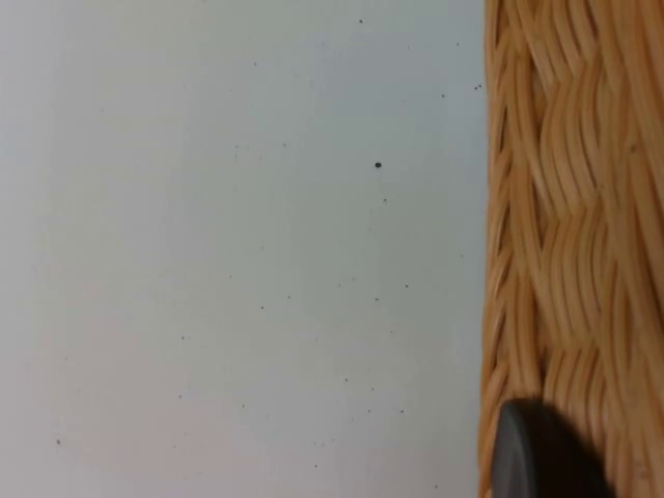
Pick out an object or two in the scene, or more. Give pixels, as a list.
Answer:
- woven wall [571, 208]

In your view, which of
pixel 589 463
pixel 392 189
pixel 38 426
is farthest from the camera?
pixel 392 189

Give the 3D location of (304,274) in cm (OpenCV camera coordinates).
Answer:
(-1.1, 0.5, 22.8)

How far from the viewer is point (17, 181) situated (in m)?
0.192

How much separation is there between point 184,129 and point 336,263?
0.233 ft

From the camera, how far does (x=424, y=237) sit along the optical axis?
235mm

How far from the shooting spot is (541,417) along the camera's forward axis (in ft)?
0.348

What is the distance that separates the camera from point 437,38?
25.0 cm

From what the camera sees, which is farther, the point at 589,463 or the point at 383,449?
the point at 383,449

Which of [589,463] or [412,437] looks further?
[412,437]

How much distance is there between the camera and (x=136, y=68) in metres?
0.212

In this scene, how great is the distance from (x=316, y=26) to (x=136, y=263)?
0.113 meters

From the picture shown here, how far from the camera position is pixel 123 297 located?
0.660 feet

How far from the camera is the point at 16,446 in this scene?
183 mm

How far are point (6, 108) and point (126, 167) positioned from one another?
0.123 feet

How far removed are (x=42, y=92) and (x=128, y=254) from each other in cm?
5.6

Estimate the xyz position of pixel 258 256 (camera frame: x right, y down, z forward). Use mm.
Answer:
(-27, -1, 222)

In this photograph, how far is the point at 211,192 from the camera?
0.713ft
